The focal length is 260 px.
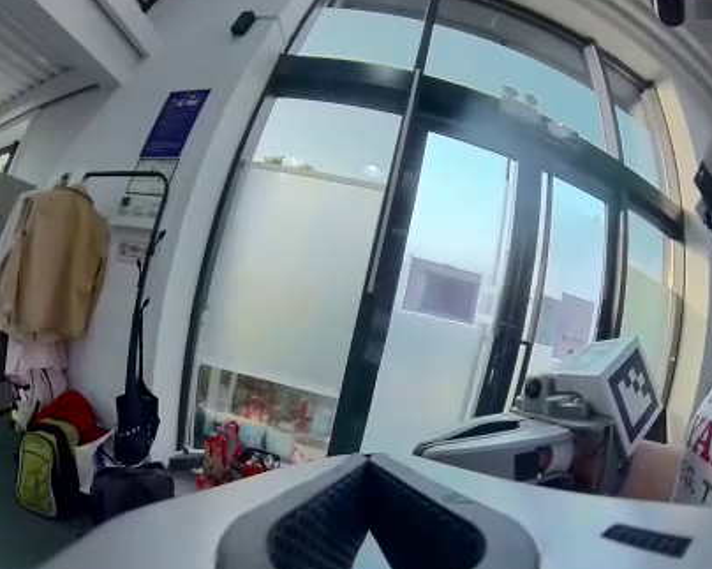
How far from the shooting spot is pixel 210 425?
5.115ft

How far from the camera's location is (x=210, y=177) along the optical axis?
1.347 m

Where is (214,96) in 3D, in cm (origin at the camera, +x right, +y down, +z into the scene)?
(-79.9, -109.7, 130.1)

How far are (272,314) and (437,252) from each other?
3.350 feet

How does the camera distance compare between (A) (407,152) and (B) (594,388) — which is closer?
(B) (594,388)

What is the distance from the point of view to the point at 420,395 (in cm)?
139.7

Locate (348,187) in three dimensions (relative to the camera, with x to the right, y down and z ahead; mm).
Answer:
(-50, -597, 1620)

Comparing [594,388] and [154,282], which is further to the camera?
[154,282]

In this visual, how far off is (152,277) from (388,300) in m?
1.238

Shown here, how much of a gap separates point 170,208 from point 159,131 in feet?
1.787

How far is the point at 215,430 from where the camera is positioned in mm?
1558

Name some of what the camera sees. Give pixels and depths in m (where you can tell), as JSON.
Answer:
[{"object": "slim black bag", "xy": [138, 406], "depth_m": 0.861}, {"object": "coat rack", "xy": [166, 182], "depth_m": 1.034}, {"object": "beige coat", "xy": [53, 259]}]

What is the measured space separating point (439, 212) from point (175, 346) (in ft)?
5.511

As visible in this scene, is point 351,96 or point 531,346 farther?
point 351,96

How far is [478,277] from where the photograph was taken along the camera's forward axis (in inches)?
58.60

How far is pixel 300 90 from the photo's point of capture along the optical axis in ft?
5.550

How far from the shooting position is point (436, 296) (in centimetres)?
147.2

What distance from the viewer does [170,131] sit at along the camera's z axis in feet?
4.178
